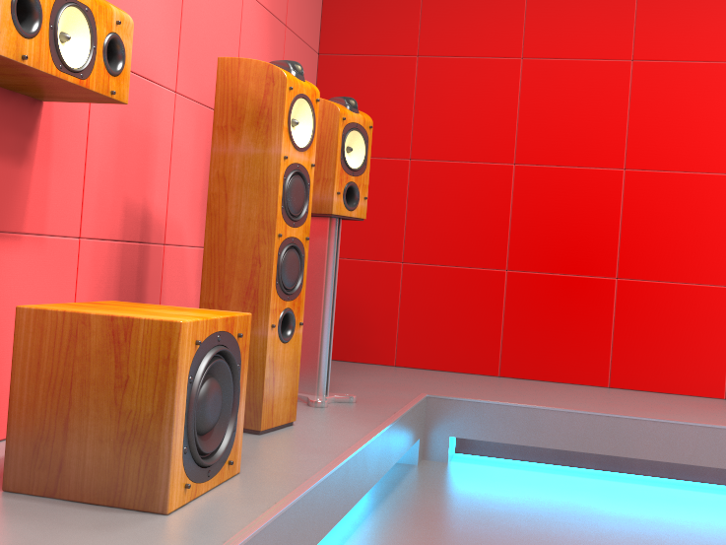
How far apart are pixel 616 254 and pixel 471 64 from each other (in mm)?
1123

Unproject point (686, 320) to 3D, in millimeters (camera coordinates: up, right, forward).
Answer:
(-216, 1449, 3894)

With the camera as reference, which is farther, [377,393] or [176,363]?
[377,393]

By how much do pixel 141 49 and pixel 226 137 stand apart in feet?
1.42

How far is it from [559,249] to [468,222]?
44 centimetres

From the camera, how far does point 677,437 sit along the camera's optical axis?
3.15m

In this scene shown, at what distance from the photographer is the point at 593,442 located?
3.22 meters

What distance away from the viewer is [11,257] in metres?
2.10

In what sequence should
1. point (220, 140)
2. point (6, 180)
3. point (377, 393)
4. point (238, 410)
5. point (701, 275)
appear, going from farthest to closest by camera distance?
point (701, 275) → point (377, 393) → point (220, 140) → point (6, 180) → point (238, 410)

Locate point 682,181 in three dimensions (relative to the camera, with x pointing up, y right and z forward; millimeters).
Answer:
(408, 1438, 3903)

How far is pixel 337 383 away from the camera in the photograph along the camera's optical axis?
11.5 feet

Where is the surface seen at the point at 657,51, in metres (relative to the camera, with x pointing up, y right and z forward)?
(1.00, 1.34, 3.93)

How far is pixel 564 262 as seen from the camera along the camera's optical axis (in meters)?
4.02

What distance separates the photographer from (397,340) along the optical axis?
166 inches

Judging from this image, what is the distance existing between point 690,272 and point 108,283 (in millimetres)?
2582

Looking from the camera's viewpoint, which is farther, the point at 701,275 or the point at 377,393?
the point at 701,275

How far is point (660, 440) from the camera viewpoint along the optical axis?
3.16m

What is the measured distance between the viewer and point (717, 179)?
12.7 feet

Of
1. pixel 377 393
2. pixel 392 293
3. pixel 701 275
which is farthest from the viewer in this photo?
pixel 392 293

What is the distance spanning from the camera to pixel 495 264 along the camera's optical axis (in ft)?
13.4

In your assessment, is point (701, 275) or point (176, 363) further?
point (701, 275)

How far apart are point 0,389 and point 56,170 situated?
565 millimetres

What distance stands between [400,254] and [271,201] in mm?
1865
